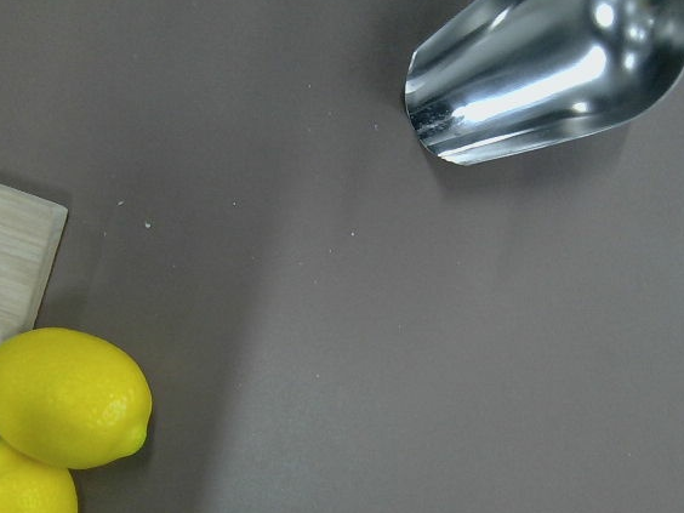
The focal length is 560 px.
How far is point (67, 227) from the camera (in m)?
0.32
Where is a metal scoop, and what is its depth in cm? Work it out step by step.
Pixel: (530, 72)
Opposite edges: (406, 79), (677, 79)
Apparent size = 677 - 406 = 271 px
Physical size ≈ 14.0 cm
Depth = focal length * physical size / apparent size = 560 * 14.0 / 271 = 28.9 cm
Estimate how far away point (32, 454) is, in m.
0.28
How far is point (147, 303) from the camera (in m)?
0.33
